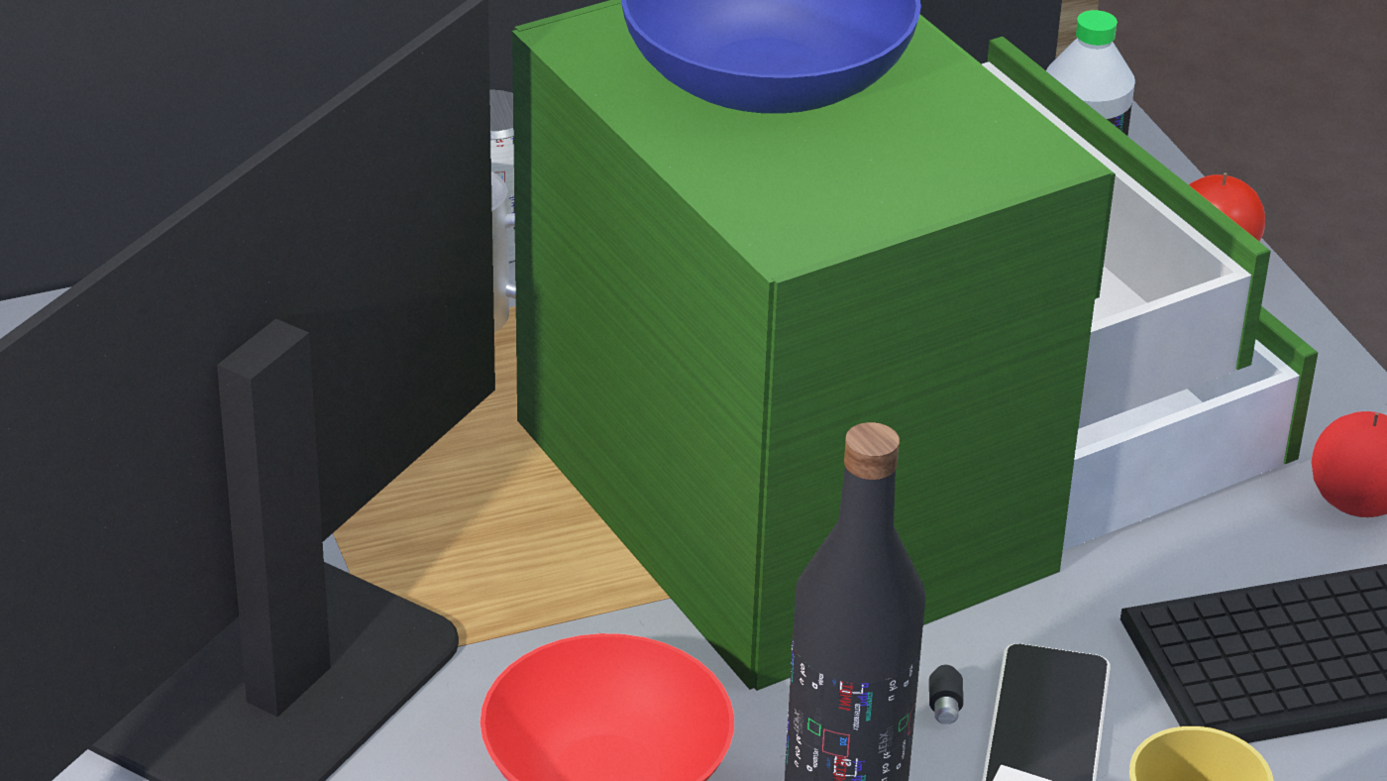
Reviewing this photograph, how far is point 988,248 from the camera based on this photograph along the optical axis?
188.1 centimetres

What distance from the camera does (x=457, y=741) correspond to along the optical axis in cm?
195.8

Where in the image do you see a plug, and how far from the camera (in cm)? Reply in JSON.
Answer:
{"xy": [945, 694], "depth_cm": 197.7}

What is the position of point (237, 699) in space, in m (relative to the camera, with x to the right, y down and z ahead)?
(-0.291, 0.197, 1.969)

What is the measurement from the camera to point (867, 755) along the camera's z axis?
182.9 cm

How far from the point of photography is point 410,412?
202.2cm

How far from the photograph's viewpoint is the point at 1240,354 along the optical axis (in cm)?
208.9

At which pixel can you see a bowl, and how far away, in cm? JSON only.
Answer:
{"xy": [772, 48], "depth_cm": 200.2}

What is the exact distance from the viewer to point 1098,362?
2016mm

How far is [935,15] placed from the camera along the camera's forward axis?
2651mm

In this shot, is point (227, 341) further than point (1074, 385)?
No

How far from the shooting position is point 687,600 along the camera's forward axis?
80.58 inches

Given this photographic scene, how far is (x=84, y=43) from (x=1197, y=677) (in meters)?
0.978

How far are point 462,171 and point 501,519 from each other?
0.279 metres

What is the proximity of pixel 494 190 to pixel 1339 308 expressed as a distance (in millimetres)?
1902

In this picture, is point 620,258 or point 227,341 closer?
point 227,341

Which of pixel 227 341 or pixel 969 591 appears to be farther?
pixel 969 591

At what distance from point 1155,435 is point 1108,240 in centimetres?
16.0

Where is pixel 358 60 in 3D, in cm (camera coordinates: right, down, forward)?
(-26.7, -26.2, 245.8)
